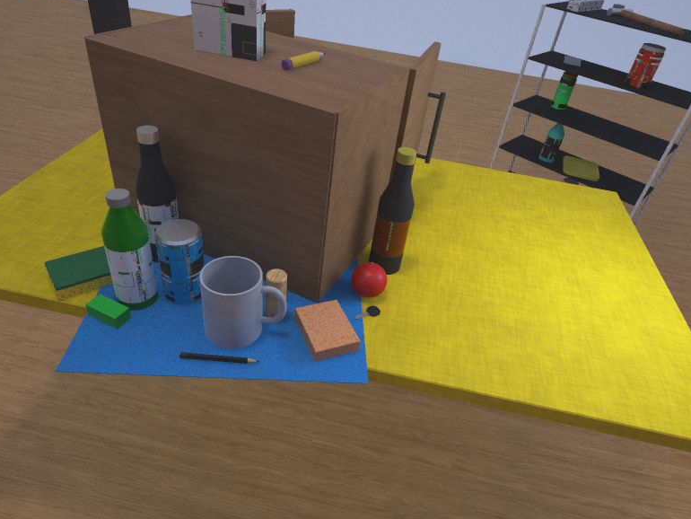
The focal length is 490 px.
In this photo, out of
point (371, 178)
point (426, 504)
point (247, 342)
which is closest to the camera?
point (247, 342)

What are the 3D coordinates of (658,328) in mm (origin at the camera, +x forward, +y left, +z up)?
(857, -551, -121)

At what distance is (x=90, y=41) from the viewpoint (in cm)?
73.6

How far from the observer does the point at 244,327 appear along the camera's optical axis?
695 mm

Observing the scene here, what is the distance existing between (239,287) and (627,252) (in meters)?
0.822

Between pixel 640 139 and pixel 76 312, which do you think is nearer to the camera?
pixel 76 312

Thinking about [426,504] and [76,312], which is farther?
[426,504]

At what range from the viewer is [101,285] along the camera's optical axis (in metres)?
0.780

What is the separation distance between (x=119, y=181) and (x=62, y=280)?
0.217 meters

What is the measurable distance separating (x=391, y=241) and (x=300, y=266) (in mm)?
170

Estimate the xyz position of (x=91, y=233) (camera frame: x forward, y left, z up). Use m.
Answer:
(0.891, 0.462, 0.048)

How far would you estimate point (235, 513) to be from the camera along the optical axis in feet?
4.113

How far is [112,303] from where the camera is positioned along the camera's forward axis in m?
0.729

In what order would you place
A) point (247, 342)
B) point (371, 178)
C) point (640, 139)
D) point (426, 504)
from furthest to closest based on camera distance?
point (640, 139) → point (426, 504) → point (371, 178) → point (247, 342)

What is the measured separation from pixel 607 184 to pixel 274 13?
1.675 meters

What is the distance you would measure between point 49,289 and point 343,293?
465mm

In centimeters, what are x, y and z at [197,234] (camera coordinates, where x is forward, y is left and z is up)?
(72.2, 21.8, 3.7)

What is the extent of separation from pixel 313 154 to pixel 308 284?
0.228 metres

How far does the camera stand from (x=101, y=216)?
933 mm

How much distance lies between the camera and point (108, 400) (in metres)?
1.466

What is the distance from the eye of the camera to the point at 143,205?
77.8 cm

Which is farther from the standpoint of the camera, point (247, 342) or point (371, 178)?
point (371, 178)

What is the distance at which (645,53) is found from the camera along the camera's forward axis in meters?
1.776
